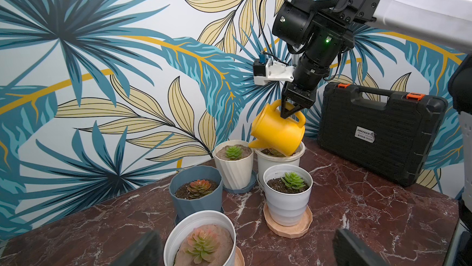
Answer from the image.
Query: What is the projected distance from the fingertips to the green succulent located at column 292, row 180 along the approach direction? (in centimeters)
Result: 31.8 centimeters forward.
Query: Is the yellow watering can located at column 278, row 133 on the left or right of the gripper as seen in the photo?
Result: Right!
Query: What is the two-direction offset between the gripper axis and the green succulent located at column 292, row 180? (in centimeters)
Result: In gripper coordinates, pointing the fingers straight at the green succulent located at column 292, row 180 calls for a shift of 12.4 centimeters right and 23.7 centimeters down.
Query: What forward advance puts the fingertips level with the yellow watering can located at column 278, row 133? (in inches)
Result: The yellow watering can located at column 278, row 133 is 13.6 inches ahead.
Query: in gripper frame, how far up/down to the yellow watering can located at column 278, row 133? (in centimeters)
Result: In the gripper's frame, the vertical correction needed to align with the yellow watering can located at column 278, row 133 is 11.9 centimeters down.
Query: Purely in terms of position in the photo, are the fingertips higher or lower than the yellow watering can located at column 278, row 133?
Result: In the photo, the fingertips appear lower than the yellow watering can located at column 278, row 133.
